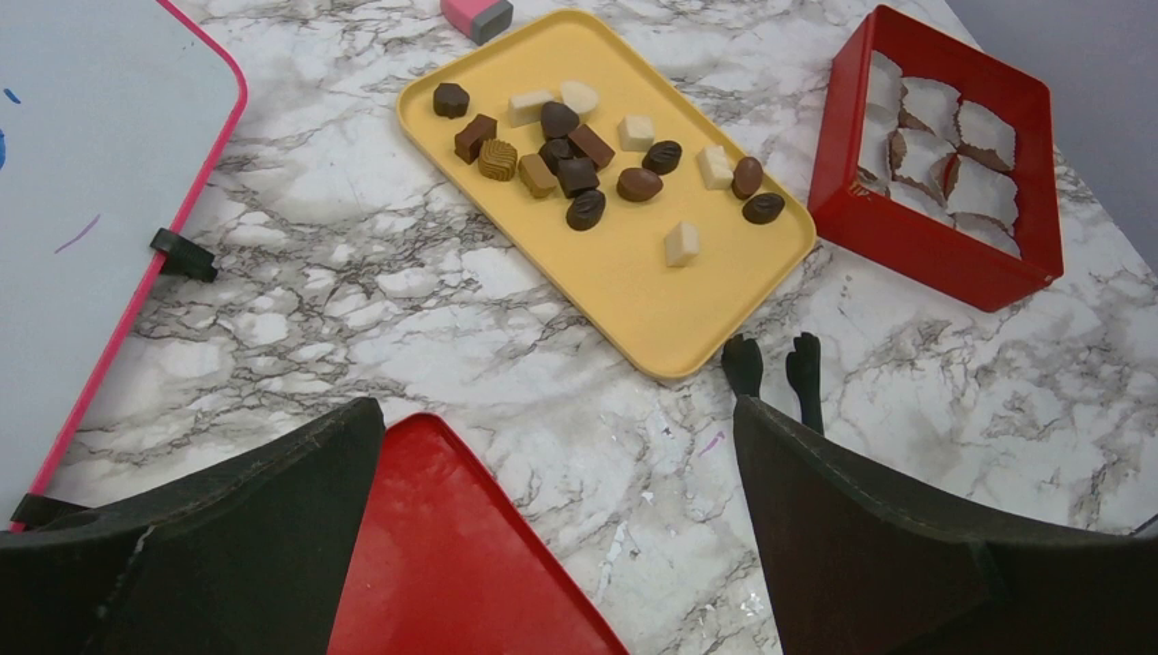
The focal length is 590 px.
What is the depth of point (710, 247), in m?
0.475
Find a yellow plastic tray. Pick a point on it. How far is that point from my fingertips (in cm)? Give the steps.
Where the fingertips would meet: at (555, 409), depth ≈ 14.9 cm
Yellow plastic tray: at (665, 310), depth ≈ 44.2 cm
Ahead = object depth - fingertip depth = 44.2 - 14.9 = 29.3 cm
Right of the fingertips ≈ 6.8 cm
Down from the fingertips ≈ -3.7 cm
Total distance = √(ahead² + right² + down²) = √(29.3² + 6.8² + (-3.7)²) = 30.3 cm
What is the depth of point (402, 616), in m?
0.323
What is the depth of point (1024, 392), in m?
0.503
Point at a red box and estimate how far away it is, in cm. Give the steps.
Position in the image: (878, 228)
Opposite edges: (825, 108), (1059, 216)
Size in pixels = √((1059 - 825)² + (216 - 108)²) = 258 px
Real size ≈ 22.2 cm
Distance from the camera = focal length × real size / size in pixels = 590 × 22.2 / 258 = 50.8 cm
